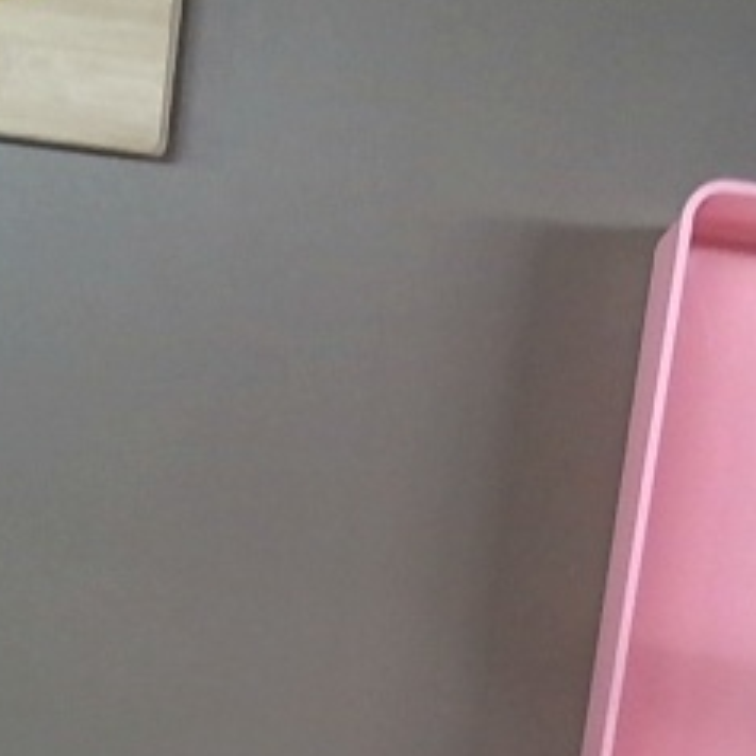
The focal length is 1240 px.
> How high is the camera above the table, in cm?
approximately 55.8 centimetres
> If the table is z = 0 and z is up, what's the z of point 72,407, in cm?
approximately 0.0 centimetres
